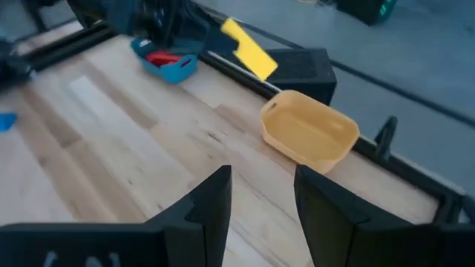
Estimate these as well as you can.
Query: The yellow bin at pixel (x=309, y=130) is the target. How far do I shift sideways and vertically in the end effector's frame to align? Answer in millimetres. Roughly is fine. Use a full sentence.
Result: To center the yellow bin at pixel (x=309, y=130) on the tool axis, the gripper moves 122 millimetres to the right and 99 millimetres down.
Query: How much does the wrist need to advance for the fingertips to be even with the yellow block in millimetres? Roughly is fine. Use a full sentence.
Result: The yellow block lies ahead of the gripper tips, along the gripper axis, by 205 millimetres.
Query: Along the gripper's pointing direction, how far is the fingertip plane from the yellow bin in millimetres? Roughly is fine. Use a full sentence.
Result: The approach depth from the fingertips to the yellow bin is about 337 millimetres.
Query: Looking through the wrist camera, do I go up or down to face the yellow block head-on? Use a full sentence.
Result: Going by the hand-eye camera, the hand must shift toward the yellow block up.
